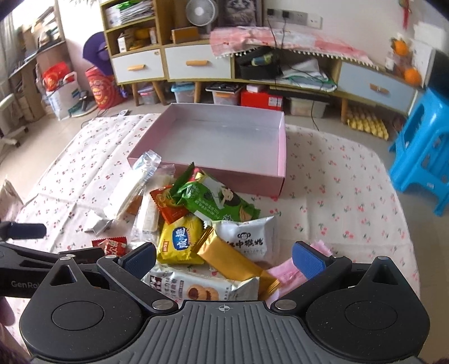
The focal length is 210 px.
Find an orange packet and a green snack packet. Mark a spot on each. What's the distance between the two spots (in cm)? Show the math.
Orange packet: pixel (172, 211), depth ≈ 26.4 cm
Green snack packet: pixel (206, 197), depth ≈ 24.3 cm
Difference across the image ≈ 5.0 cm
Depth difference = 26.4 - 24.3 = 2.1 cm
Distance = √(difference across the image² + depth difference²) = √(5.0² + 2.1²) = 5.4 cm
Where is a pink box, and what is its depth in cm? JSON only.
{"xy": [237, 144], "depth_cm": 40.1}
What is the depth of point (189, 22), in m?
0.870
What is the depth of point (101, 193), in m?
0.331
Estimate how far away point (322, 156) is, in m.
0.376
